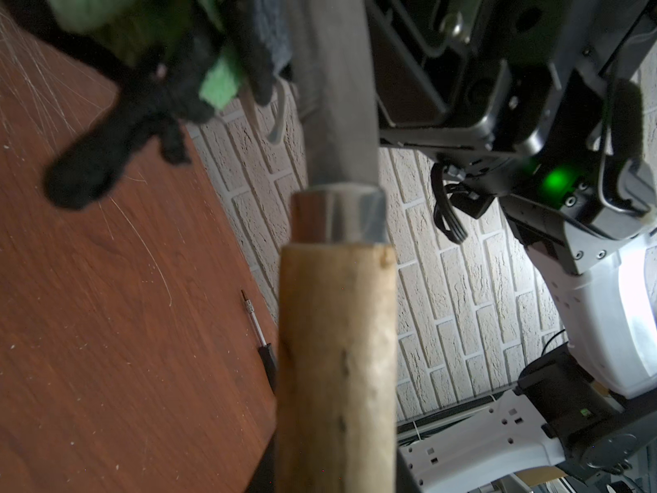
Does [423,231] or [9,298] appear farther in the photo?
[423,231]

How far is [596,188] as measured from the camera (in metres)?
0.156

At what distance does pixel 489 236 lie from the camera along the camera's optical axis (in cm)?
57.3

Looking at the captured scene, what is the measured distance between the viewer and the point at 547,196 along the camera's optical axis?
17.1 centimetres

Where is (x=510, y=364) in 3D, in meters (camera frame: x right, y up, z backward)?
(0.444, -0.269, -0.659)

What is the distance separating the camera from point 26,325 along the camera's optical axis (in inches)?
6.46

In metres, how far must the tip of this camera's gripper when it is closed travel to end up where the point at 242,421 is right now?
0.302

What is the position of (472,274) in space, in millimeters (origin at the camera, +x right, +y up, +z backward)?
(313, -58, -595)

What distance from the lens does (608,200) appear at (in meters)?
0.156

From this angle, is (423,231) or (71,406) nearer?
(71,406)

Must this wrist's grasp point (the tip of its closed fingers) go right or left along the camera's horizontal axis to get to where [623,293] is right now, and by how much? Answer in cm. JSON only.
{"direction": "right", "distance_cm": 22.3}

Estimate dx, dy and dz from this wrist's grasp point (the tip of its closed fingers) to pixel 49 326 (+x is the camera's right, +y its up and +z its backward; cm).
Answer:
(-17.6, 0.6, -8.1)

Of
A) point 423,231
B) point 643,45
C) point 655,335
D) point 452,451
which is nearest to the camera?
point 643,45

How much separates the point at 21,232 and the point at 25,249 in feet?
0.036

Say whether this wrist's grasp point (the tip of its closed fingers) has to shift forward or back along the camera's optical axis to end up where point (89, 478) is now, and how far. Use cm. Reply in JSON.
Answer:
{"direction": "forward", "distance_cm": 7.2}

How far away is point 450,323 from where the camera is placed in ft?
2.053

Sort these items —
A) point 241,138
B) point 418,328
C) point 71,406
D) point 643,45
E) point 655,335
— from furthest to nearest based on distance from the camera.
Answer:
point 418,328, point 241,138, point 655,335, point 71,406, point 643,45

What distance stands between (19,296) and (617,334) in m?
0.423

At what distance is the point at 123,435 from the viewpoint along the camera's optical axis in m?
0.194

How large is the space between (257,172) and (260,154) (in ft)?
0.104

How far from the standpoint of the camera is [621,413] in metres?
0.241

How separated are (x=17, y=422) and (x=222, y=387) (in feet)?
0.632

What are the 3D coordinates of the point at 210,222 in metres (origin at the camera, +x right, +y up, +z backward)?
(-0.185, 0.034, -0.440)

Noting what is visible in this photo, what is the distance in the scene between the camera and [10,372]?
0.150 metres

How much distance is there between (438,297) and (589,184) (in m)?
0.480

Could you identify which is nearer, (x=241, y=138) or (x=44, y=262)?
(x=44, y=262)

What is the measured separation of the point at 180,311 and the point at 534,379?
39.1 cm
